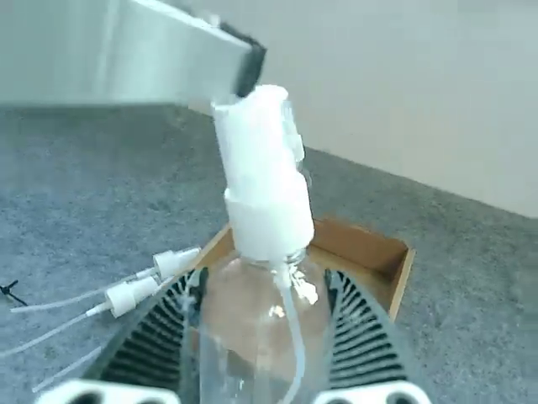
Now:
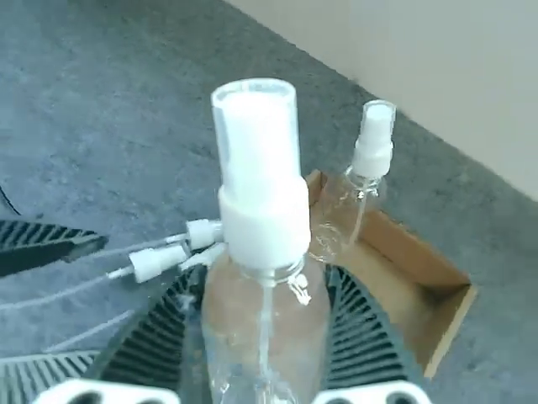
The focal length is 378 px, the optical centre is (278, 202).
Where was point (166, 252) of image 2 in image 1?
[139, 284]
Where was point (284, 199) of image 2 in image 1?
moved
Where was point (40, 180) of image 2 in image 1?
[12, 254]
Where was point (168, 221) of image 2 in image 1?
[136, 264]
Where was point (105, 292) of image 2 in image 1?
[83, 332]
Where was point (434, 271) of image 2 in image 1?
[377, 249]
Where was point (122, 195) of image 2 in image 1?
[91, 252]
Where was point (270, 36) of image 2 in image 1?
[205, 120]
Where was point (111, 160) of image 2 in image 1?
[77, 228]
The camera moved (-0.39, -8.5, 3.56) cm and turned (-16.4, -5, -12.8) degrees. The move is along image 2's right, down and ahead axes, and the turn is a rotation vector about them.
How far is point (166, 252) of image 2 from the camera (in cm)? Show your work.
In image 1: (139, 284)
Lens distortion: small
Without the rotation = (139, 284) rotated by (16.4, 5, 12.8) degrees = (174, 147)
Shift in y = 147 - 252 = -105 px
Pixels from centre = 147 - 202 = -55 px
Depth = (focal length * move down - pixels from centre * move ahead) / shift = (378 * (-8.5) - (-55) * 3.56) / (-105) = (-3213 - (-195.8)) / (-105) = -3017.2 / (-105) = 28.7 cm
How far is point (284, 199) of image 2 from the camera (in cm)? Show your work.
In image 1: it moved, so can't triangulate
Depth ~ 9.3 cm
